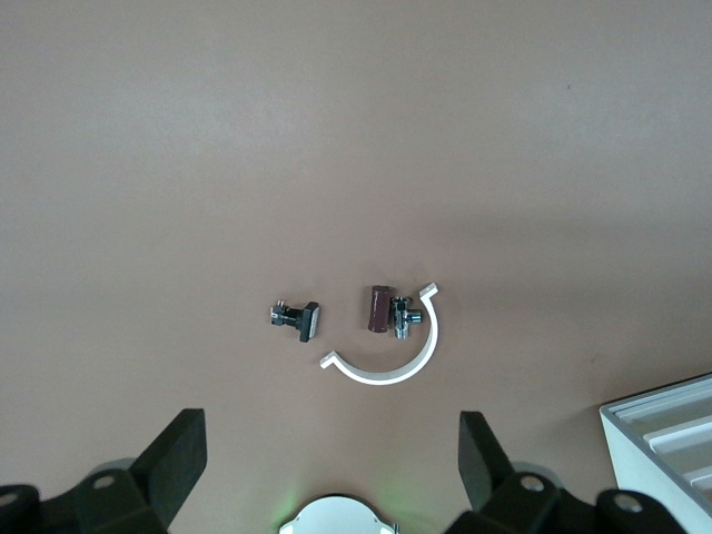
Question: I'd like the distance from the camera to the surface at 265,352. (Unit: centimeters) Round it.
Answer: 63 cm

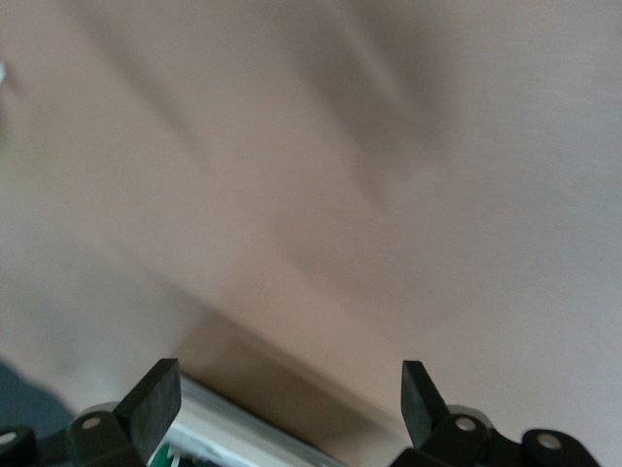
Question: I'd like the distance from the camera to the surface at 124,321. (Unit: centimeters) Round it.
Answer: 39 cm

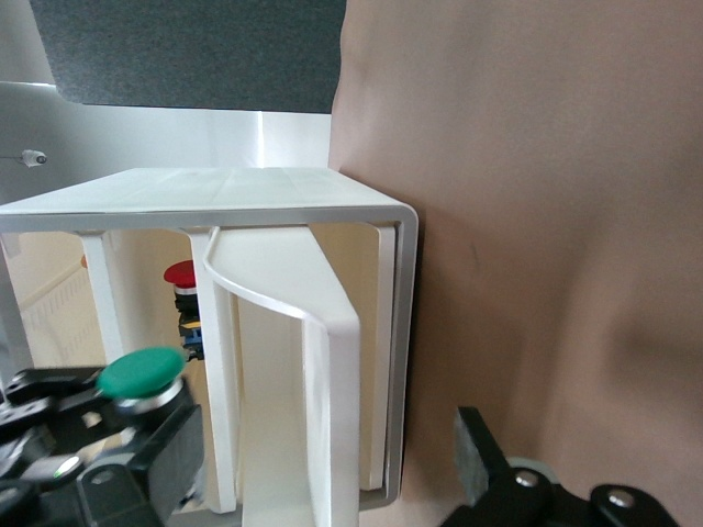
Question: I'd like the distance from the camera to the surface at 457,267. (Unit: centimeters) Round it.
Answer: 26 cm

